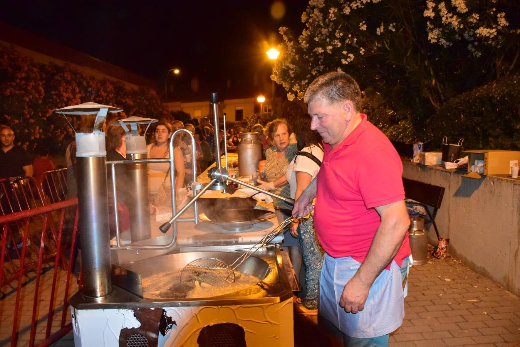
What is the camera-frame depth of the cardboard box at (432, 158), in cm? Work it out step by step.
Edge pixels: (419, 158), (441, 158)
Real span across the view ≈ 37.3 cm
Span in the image = 441 - 419 = 22 px
Focal length ≈ 390 px
Depth = focal length × real span / span in the image = 390 × 37.3 / 22 = 661.2 cm
